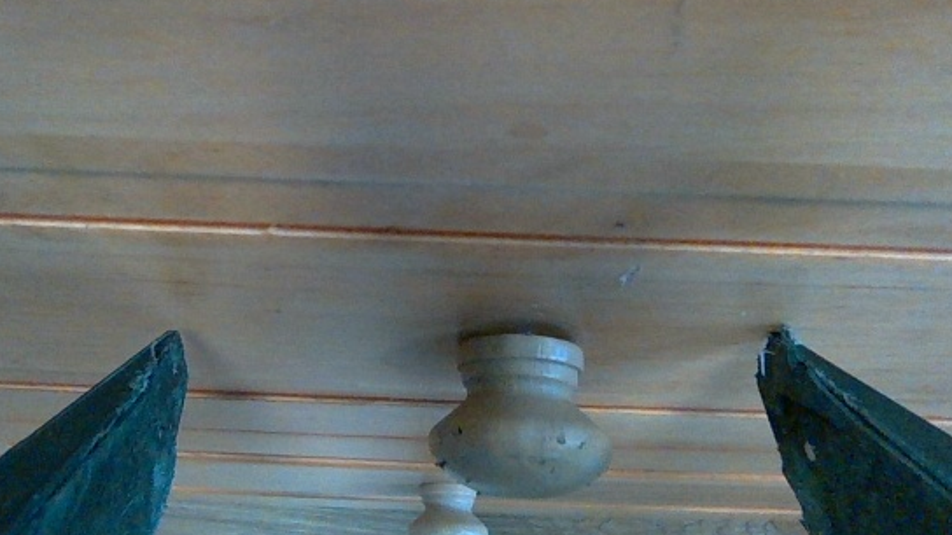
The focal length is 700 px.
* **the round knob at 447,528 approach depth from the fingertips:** 59 millimetres
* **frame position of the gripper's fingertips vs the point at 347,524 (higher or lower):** higher
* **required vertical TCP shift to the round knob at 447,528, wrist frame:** 130 millimetres down
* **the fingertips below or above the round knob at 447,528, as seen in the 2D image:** above
